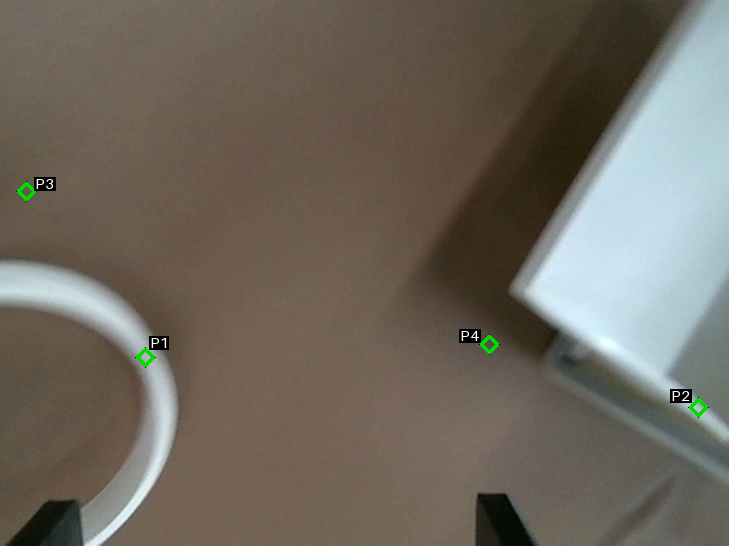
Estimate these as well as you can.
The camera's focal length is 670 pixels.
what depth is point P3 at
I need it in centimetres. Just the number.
28.4
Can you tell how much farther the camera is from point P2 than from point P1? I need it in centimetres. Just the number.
7.1
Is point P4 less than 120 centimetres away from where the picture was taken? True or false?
true
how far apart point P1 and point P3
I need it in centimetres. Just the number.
9.8
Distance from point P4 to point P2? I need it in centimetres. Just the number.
13.3
